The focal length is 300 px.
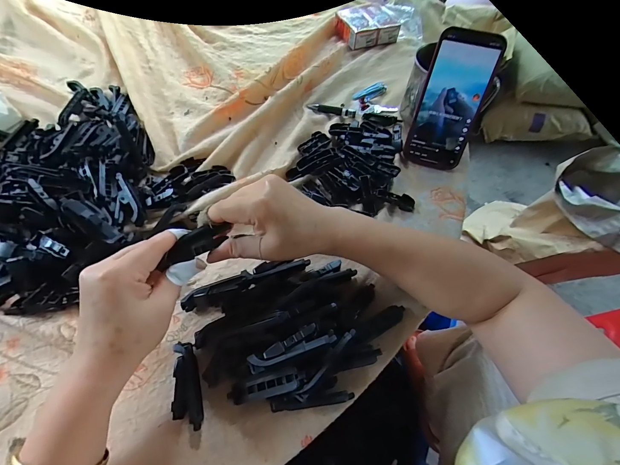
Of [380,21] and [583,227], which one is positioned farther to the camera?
[583,227]

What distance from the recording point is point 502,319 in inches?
10.89

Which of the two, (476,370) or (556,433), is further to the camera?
(476,370)

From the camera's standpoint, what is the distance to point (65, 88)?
1.651 feet

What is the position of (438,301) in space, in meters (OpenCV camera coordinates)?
(0.126, 0.068, 0.295)

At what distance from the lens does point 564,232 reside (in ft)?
3.105

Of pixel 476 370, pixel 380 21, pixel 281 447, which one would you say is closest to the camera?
pixel 281 447

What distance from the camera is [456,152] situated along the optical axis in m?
0.412

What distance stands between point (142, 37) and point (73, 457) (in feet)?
2.293

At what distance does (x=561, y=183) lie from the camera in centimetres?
96.6

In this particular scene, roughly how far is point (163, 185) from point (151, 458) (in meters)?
0.279

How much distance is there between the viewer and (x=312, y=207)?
0.271 m

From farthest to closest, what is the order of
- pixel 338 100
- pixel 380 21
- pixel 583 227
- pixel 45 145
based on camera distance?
pixel 583 227 → pixel 380 21 → pixel 338 100 → pixel 45 145

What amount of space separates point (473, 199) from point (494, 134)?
432 millimetres

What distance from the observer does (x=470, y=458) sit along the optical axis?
25.6 cm

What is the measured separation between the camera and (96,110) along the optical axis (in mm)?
459

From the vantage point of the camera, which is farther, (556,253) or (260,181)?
(556,253)

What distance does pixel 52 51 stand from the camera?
568 mm

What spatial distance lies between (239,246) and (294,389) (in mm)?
127

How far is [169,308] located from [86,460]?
109mm

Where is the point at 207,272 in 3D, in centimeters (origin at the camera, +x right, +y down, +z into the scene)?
(-11.6, 4.5, 34.0)

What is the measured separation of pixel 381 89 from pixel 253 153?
25.4 cm

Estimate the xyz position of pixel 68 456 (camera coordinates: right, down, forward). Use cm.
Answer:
(-15.7, 14.5, 19.5)
